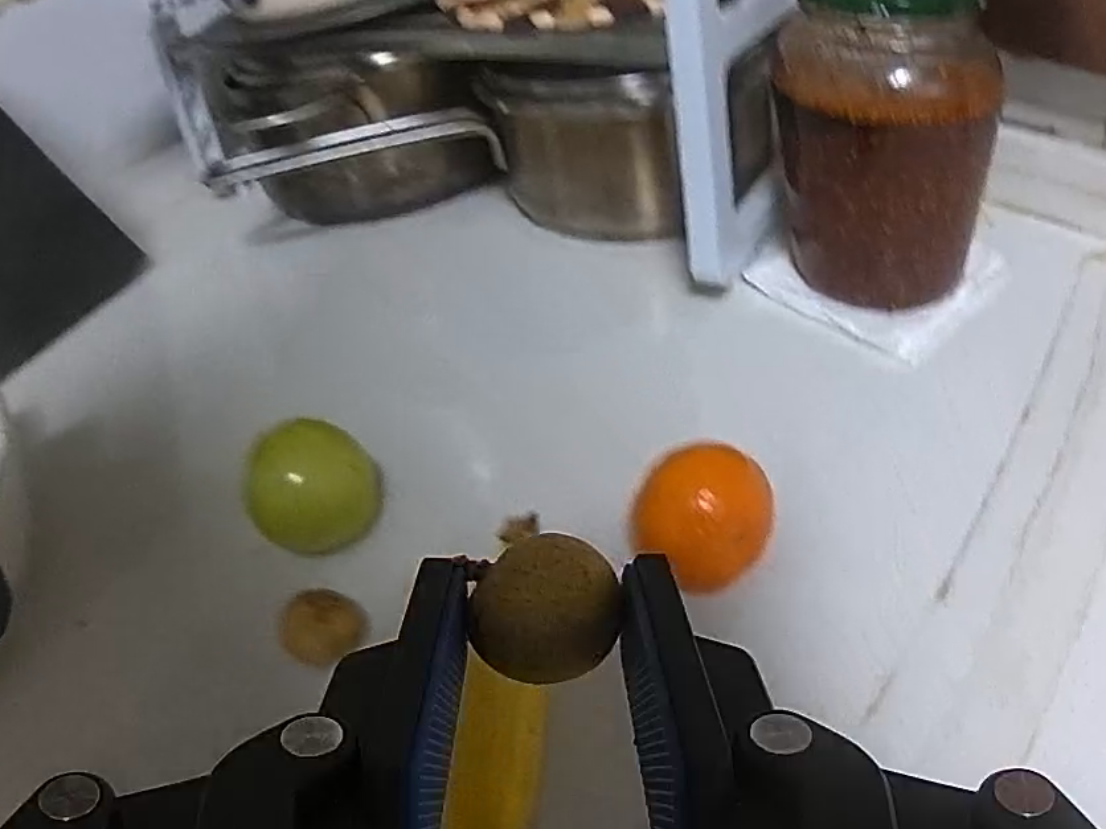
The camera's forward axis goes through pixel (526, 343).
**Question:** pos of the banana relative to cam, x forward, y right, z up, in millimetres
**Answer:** [193, -11, -106]

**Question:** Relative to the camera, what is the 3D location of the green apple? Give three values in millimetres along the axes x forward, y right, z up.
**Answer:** [269, -78, -41]

